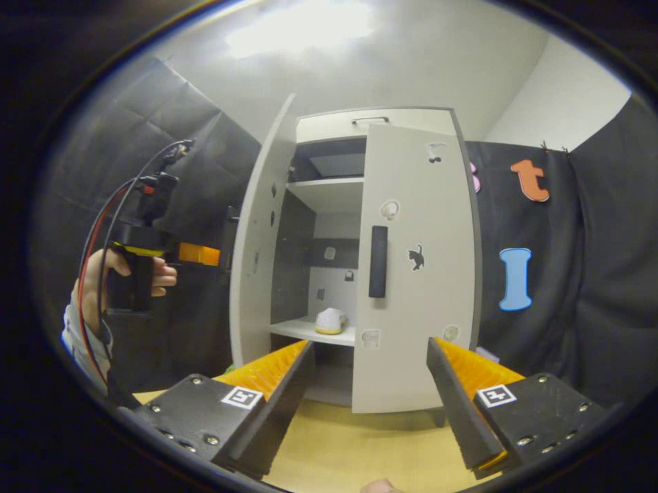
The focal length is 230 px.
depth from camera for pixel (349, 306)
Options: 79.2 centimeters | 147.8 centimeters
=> 79.2 centimeters
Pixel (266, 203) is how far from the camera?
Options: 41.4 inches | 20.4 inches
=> 20.4 inches
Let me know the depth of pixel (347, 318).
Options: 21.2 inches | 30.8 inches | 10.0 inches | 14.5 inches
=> 30.8 inches
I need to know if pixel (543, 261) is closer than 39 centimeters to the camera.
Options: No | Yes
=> No
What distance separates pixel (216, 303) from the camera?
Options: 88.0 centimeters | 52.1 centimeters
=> 88.0 centimeters
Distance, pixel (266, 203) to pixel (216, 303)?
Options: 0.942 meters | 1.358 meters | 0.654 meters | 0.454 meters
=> 0.654 meters
